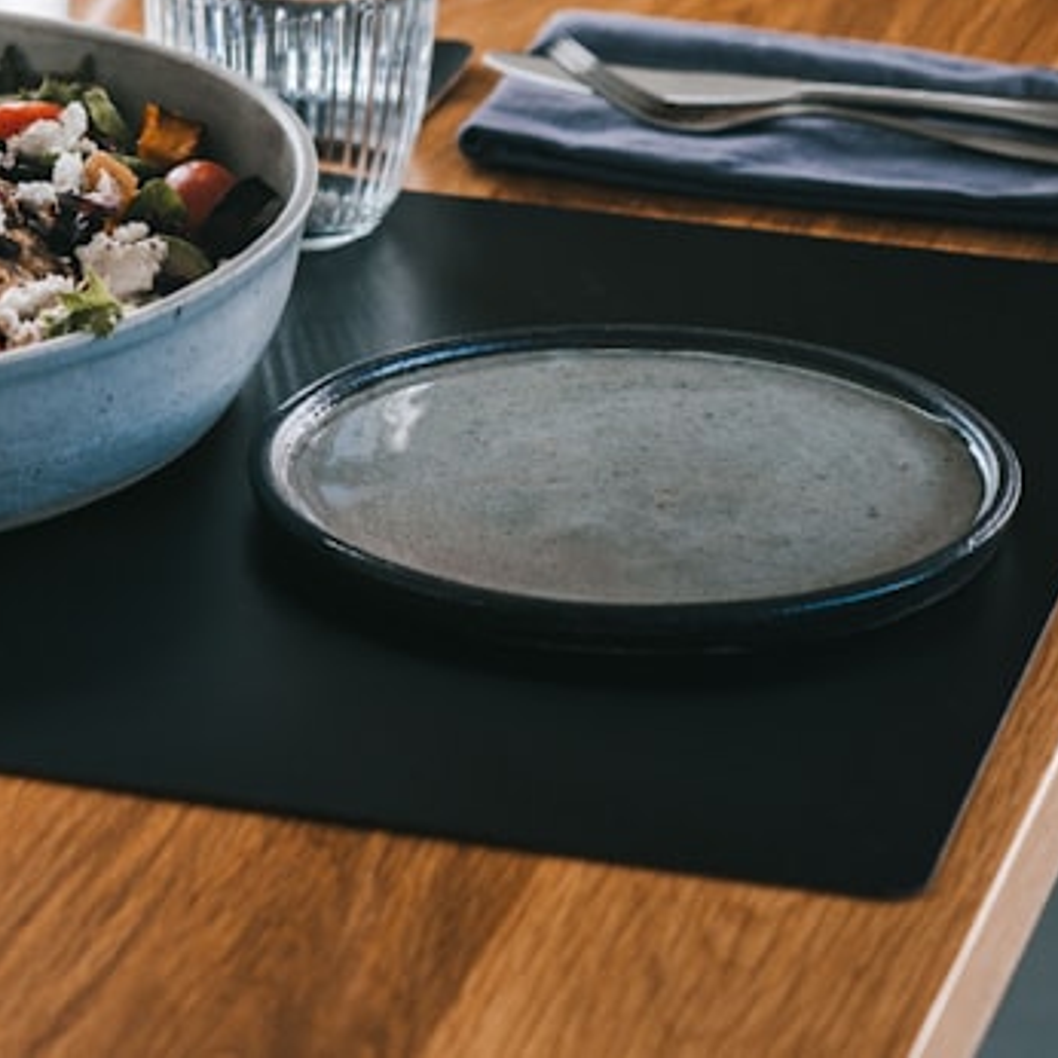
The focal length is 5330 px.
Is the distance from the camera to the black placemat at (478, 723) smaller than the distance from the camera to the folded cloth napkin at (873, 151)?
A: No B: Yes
B

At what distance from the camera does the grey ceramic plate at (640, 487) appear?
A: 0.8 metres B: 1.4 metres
B

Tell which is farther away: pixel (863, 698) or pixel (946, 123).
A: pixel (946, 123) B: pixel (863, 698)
A

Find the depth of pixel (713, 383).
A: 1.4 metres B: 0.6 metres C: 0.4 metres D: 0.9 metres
A

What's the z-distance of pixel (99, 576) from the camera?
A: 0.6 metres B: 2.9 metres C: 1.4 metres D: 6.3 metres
C

